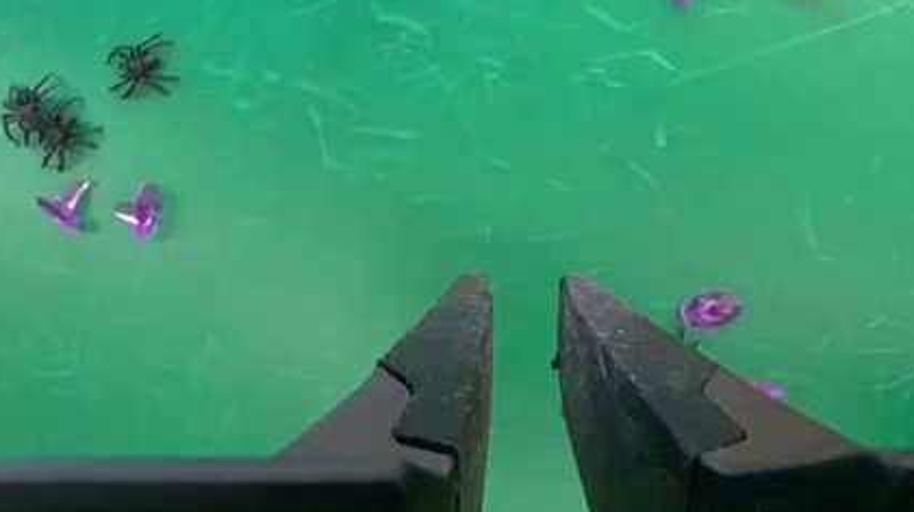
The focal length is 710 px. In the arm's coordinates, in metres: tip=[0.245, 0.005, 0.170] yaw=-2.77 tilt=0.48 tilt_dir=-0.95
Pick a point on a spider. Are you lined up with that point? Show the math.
Spider: at (140, 61)
Where the gripper would land: (551, 287)
Error right in the image ≈ -0.182 m
Error up in the image ≈ 0.099 m
Image right, in the arm's axes = (cos(yaw), sin(yaw)) = (cos(-2.77), sin(-2.77)) = (-0.932, -0.363)
Image up, in the arm's axes = (-sin(yaw), cos(yaw)) = (0.363, -0.932)
Move = error right * image right + error up * image up = -0.182 * (-0.932, -0.363) + 0.099 * (0.363, -0.932) = (0.206, -0.026) m
Goal = tip + move = (0.245, 0.005) + (0.206, -0.026) = (0.451, -0.021) m
Length of the move = sqrt(0.206^2 + (-0.026)^2) = 0.208 m
Lined up (within 0.02 m)? 0.208 >= 0.02, so no
